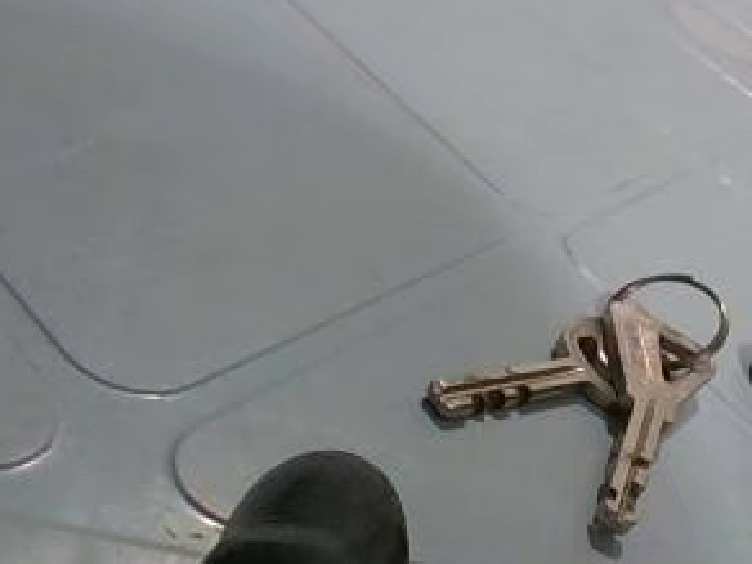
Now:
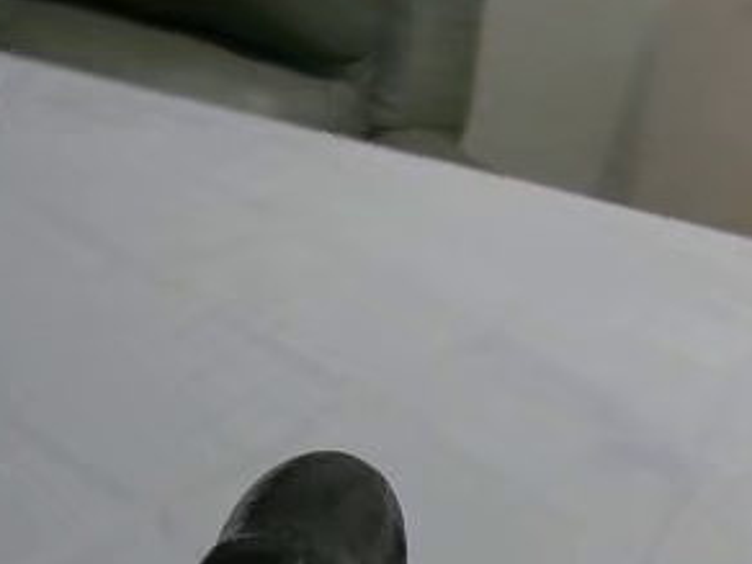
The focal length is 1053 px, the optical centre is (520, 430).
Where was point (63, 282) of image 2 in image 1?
out of view
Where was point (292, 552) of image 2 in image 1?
on the gripper
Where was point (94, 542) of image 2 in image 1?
out of view
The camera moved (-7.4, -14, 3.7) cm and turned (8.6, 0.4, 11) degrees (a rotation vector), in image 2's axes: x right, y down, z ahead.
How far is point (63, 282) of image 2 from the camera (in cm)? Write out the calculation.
Same point in image 1: out of view, so can't triangulate
Depth: about 37.7 cm
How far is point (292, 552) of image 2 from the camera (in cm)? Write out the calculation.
Same point in image 1: it moves with the camera, so can't triangulate
Depth: about 7.7 cm
